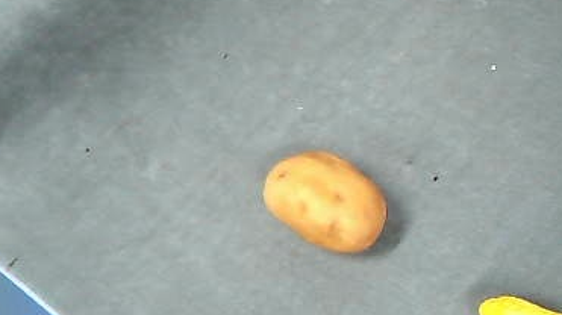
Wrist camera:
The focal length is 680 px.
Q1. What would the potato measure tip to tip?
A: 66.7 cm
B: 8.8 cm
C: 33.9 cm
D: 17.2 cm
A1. B: 8.8 cm

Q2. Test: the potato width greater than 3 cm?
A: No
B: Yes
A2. B: Yes

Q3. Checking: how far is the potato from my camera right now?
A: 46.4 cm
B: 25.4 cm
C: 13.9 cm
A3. A: 46.4 cm

